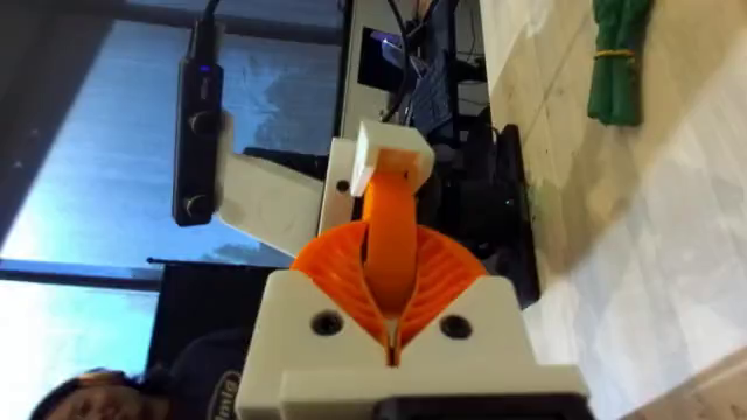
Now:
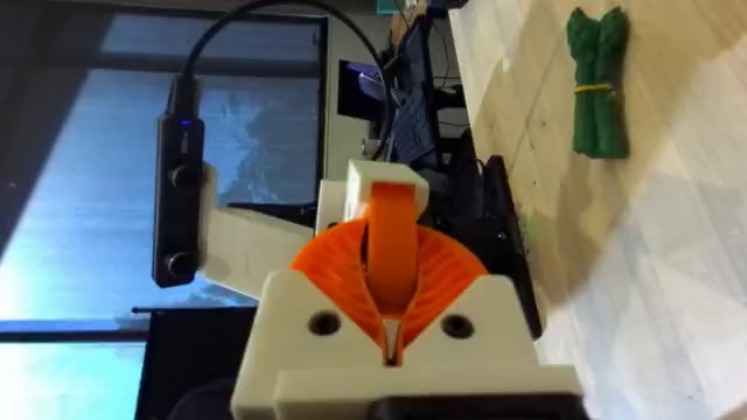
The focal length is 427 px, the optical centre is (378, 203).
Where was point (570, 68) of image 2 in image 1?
[592, 33]
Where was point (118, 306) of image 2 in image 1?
[134, 256]
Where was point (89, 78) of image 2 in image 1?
[113, 29]
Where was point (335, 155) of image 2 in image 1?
[351, 123]
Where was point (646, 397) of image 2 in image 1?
[632, 356]
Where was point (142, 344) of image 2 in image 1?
[156, 294]
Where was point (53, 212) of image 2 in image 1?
[74, 161]
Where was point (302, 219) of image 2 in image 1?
[316, 172]
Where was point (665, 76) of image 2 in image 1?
[687, 43]
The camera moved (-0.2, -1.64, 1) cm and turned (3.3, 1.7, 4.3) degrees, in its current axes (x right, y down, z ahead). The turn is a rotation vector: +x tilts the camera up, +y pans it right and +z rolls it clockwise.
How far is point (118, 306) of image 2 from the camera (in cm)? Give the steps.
Same point in image 1: (134, 256)
Lens distortion: small
Corrected for the turn = (134, 256) rotated by (-3.3, -1.7, -4.3) degrees = (120, 302)
Shift in y = 302 - 306 = -4 px, too small to triangulate
Depth by eye ≈ 184.0 cm
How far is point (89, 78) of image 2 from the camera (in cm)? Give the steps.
Same point in image 1: (113, 29)
Lens distortion: small
Corrected for the turn = (113, 29) rotated by (-3.3, -1.7, -4.3) degrees = (89, 75)
Shift in y = 75 - 78 = -3 px, too small to triangulate
Depth by eye ≈ 221.5 cm
